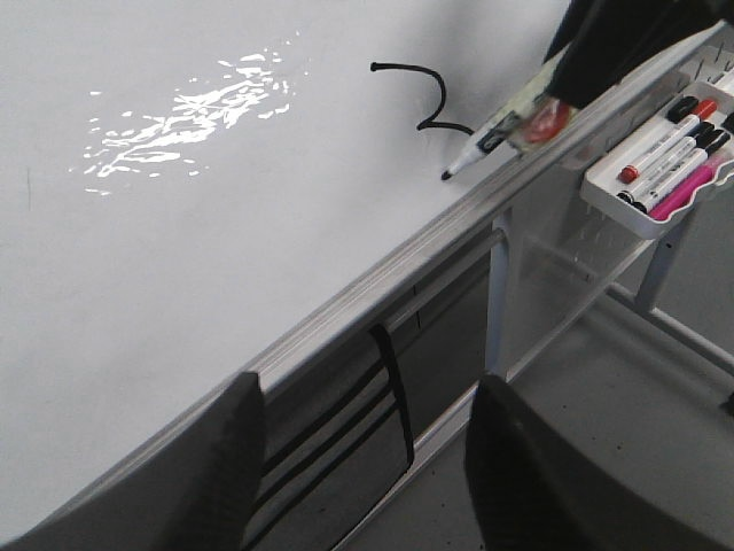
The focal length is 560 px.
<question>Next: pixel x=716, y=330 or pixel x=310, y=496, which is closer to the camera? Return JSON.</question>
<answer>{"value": "pixel x=310, y=496"}</answer>
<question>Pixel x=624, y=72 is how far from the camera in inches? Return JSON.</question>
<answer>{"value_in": 10.0}</answer>
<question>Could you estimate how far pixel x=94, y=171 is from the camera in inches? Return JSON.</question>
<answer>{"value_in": 9.8}</answer>
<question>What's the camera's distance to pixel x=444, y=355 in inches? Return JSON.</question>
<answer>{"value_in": 46.1}</answer>
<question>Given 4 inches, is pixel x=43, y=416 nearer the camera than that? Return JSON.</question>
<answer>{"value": false}</answer>
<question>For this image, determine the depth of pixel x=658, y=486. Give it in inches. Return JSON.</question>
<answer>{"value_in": 39.1}</answer>
